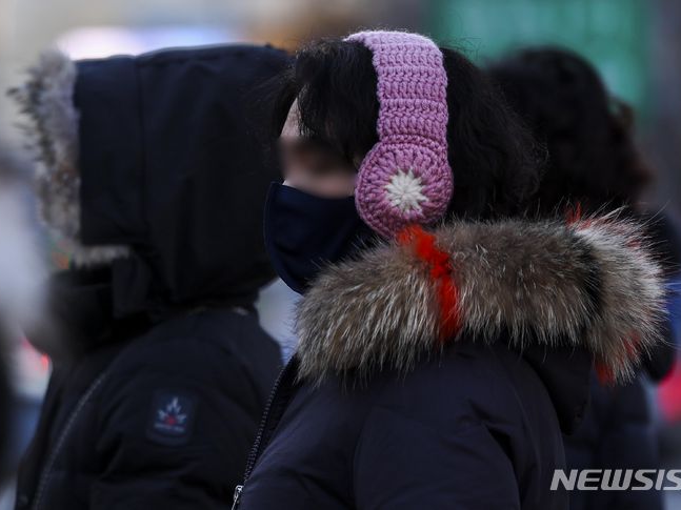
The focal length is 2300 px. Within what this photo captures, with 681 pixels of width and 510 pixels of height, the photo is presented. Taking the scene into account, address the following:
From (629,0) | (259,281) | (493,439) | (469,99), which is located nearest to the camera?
(493,439)

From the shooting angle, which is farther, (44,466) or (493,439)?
(44,466)

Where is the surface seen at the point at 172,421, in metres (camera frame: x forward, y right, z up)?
(4.77, -0.35, -0.35)

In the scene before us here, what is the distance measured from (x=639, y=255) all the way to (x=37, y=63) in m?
2.44

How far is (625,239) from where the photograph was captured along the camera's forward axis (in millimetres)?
3776

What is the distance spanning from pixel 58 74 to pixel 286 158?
1.86 metres

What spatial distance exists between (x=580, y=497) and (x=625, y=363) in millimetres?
1966

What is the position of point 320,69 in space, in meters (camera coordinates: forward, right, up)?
(3.84, -0.03, 0.31)

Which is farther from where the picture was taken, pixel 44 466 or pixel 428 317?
pixel 44 466

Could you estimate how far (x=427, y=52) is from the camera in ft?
12.6

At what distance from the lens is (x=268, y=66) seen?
5714 millimetres

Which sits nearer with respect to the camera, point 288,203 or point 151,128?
point 288,203

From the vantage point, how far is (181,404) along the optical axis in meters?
4.81

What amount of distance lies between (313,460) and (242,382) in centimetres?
171

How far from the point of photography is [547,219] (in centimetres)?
367

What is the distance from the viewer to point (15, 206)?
14.2ft

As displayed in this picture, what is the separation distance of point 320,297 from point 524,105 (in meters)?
2.85

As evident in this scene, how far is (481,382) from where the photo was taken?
10.8 ft

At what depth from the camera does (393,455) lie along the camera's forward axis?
10.3ft

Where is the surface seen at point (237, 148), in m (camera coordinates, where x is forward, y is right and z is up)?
(5.54, -0.25, 0.26)

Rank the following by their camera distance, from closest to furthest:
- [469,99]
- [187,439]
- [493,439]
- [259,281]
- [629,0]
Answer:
[493,439] < [469,99] < [187,439] < [259,281] < [629,0]

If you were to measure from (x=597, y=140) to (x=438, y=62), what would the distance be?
2422 millimetres

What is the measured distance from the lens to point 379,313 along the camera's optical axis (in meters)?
3.36
